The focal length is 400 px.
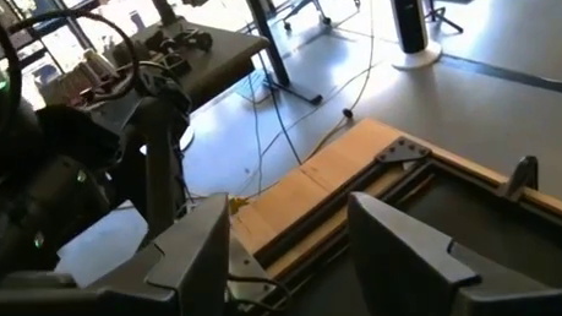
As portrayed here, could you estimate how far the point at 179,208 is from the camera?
19.13 inches

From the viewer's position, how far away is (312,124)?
236.5 centimetres

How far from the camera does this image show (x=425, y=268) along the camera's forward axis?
70 millimetres

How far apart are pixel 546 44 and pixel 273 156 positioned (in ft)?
5.18

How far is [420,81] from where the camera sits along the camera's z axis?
232.3 centimetres

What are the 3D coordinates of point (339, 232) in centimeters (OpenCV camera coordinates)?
(7.9, 10.0, 55.2)

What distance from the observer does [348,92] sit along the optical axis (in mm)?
2489

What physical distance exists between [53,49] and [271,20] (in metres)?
1.87

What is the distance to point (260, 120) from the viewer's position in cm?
260.6

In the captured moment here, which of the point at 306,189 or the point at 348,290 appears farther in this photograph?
the point at 306,189

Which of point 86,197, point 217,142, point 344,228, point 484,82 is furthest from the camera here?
point 217,142

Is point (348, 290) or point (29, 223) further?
point (348, 290)

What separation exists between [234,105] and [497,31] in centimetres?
174.7

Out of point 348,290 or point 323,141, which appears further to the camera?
point 323,141

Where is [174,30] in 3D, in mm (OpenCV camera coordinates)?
(-298, -357, 1078)

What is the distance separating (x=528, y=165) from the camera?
504 mm

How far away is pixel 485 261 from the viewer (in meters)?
0.07

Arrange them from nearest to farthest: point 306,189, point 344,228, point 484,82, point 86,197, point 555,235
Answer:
point 86,197 → point 555,235 → point 344,228 → point 306,189 → point 484,82

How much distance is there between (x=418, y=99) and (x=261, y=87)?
1179mm

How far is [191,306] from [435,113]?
7.153 ft

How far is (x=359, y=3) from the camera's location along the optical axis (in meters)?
3.38

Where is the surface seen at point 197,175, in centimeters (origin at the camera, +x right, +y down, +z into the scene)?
(-50.6, 10.5, 238.5)

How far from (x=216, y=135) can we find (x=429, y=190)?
2193 millimetres
